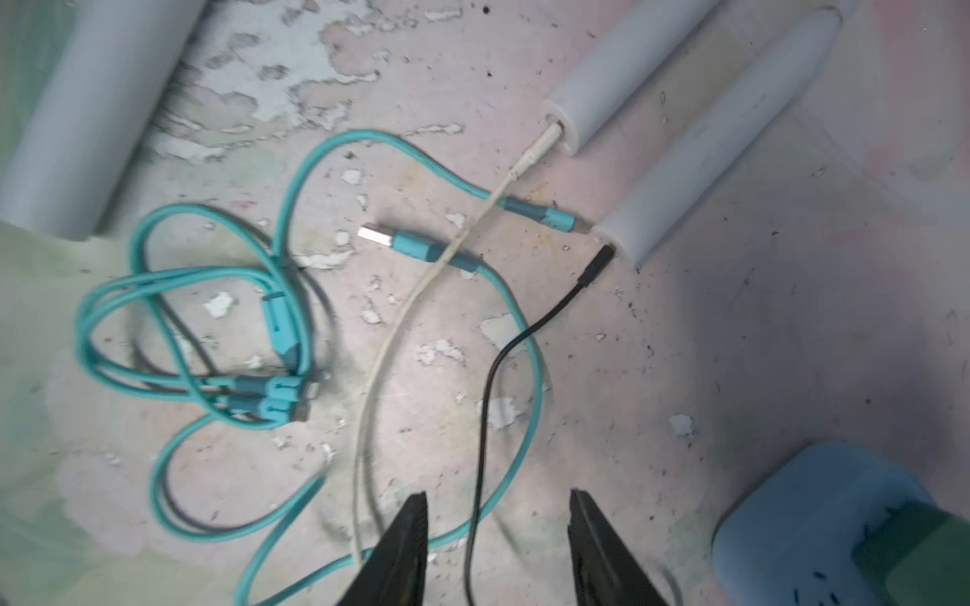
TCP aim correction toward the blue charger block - right by 13 centimetres, then down by 6 centimetres
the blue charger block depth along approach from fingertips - 3 centimetres
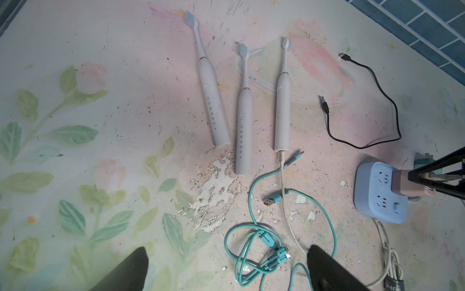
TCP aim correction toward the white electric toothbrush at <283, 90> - right by 10 centimetres, then up by 6 centimetres
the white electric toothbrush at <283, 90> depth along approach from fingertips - 24 centimetres
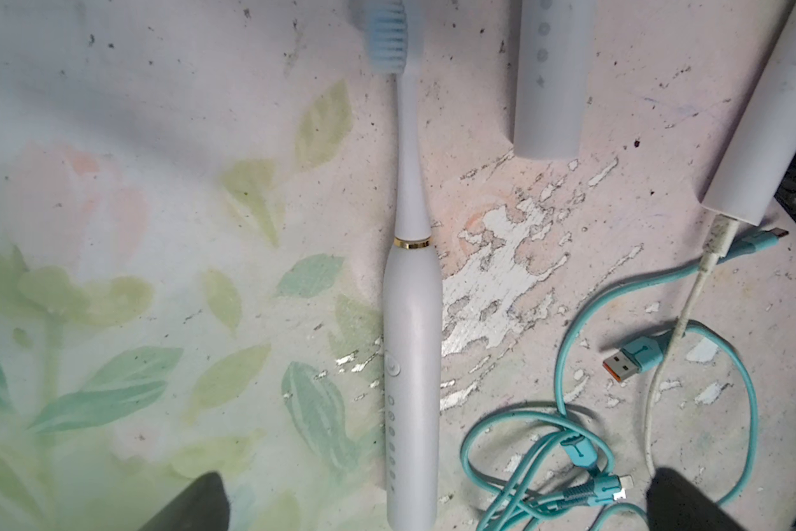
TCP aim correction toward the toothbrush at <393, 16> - left by 1 centimetre, then up by 8 centimetres
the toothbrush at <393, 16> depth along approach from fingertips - 8 centimetres
